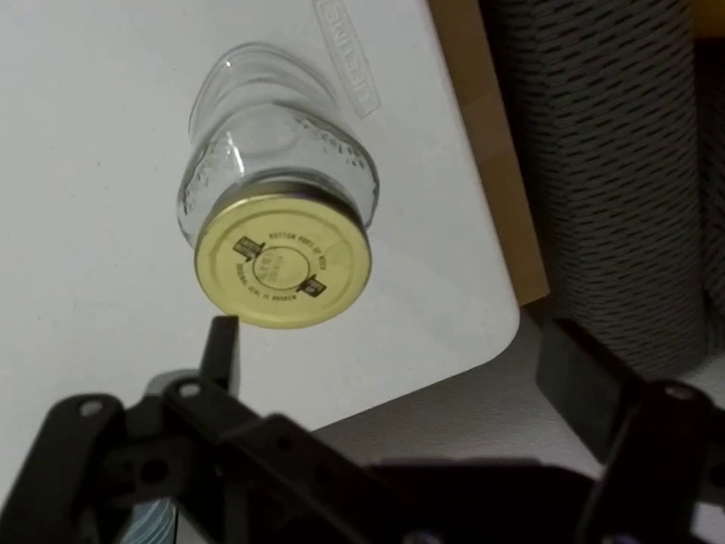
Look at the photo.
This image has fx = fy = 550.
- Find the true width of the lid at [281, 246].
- 6.3 cm.
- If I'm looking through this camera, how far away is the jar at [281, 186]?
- 19.2 cm.
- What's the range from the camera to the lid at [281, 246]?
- 20.0 cm.
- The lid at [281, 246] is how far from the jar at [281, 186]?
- 2.2 cm.
